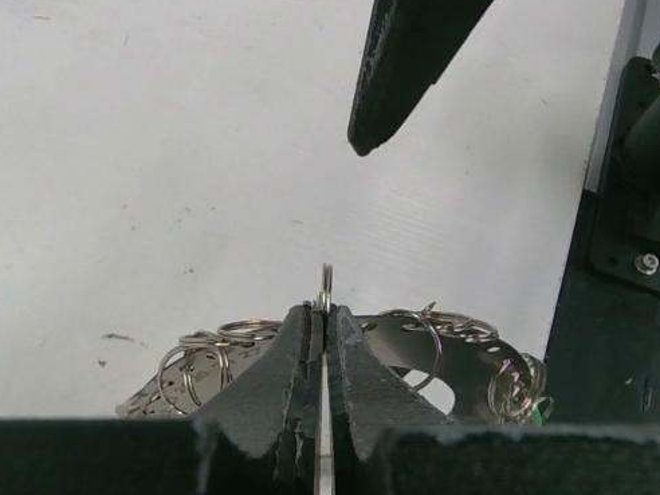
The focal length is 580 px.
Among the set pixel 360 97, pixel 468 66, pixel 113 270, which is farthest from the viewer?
pixel 468 66

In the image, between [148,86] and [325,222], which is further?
[148,86]

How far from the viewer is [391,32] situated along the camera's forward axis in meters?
0.138

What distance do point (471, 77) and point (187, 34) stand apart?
21.5 cm

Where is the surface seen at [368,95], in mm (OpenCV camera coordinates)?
(10, -39, 149)

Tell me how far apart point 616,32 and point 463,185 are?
0.204 metres

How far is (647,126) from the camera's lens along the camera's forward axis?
366 millimetres

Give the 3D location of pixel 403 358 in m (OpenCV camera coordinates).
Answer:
(0.022, 0.034, 0.178)

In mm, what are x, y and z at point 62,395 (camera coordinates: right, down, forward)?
(-147, 81, 318)

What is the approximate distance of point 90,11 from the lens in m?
0.439

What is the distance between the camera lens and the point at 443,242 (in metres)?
0.375

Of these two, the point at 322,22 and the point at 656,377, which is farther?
the point at 322,22

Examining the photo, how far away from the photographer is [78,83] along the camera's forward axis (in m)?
0.410

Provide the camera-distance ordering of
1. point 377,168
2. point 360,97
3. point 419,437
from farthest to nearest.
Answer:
point 377,168
point 360,97
point 419,437

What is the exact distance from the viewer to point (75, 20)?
434 mm

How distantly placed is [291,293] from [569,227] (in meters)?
0.189

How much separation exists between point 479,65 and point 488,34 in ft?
0.115

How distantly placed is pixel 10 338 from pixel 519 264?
0.309m

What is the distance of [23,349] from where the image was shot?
1.076ft

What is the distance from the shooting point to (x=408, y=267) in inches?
14.39

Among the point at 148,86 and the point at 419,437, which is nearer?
the point at 419,437

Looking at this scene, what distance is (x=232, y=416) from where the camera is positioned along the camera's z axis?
7.8cm

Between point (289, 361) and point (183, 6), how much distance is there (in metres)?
0.414
